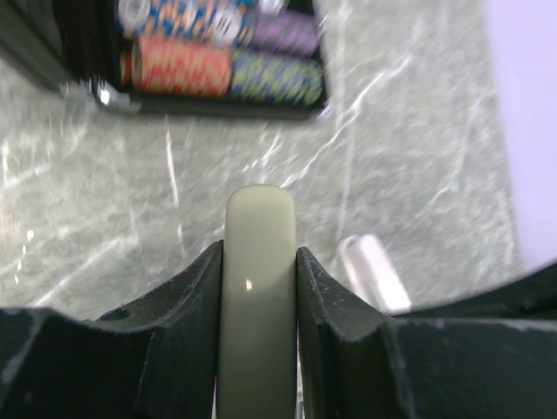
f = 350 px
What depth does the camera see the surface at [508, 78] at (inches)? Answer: The surface at [508, 78] has a depth from the camera of 25.1 inches.
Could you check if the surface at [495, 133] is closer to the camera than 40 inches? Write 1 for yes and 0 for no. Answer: 1
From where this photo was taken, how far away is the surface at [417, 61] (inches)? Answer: Along the camera's viewing axis, the surface at [417, 61] is 19.7 inches out.
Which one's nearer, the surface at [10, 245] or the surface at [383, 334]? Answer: In the comparison between the surface at [10, 245] and the surface at [383, 334], the closer to the camera is the surface at [383, 334].
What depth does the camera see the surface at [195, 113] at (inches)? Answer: From the viewpoint of this photo, the surface at [195, 113] is 11.0 inches away.
